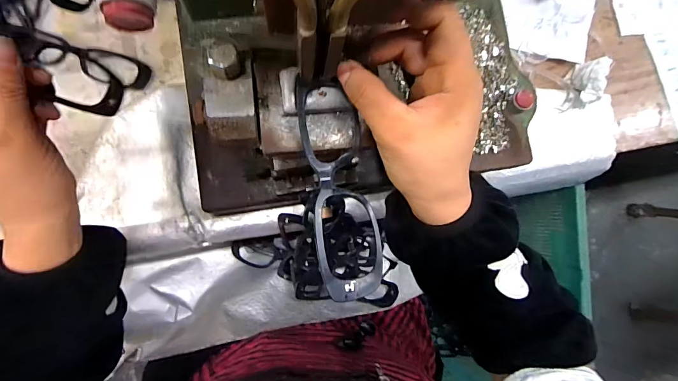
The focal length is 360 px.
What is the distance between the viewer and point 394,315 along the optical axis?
0.539 meters

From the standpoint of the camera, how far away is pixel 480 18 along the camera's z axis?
0.414 metres

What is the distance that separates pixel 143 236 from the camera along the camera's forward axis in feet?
1.334

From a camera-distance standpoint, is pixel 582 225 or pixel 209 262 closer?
pixel 209 262

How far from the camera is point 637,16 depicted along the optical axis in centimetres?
61.5

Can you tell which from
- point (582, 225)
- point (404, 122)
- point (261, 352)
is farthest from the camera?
point (582, 225)

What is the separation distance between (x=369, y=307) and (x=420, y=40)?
40.1 centimetres

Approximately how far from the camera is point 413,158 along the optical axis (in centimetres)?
21.8

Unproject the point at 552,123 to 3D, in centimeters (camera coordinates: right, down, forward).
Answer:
(30.8, -9.7, 52.2)

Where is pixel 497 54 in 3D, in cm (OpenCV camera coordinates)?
(17.9, -15.3, 40.7)

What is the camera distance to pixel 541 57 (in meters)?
0.512

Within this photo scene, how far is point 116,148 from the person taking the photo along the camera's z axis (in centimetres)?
41.1

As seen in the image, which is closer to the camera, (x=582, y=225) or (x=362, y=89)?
(x=362, y=89)

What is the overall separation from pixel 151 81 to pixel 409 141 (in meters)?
0.363

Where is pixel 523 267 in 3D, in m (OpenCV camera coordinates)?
(0.148, 0.062, 0.291)

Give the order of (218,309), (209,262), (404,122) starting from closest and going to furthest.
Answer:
(404,122) → (218,309) → (209,262)

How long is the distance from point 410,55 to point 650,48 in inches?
25.53

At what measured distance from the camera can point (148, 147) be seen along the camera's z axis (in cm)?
41.3

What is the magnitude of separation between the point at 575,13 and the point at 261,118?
54.0cm

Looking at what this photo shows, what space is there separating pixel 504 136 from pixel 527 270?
0.553ft

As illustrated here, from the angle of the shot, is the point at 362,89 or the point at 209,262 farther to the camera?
the point at 209,262

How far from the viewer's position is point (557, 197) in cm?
122.8

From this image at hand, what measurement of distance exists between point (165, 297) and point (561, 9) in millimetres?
696
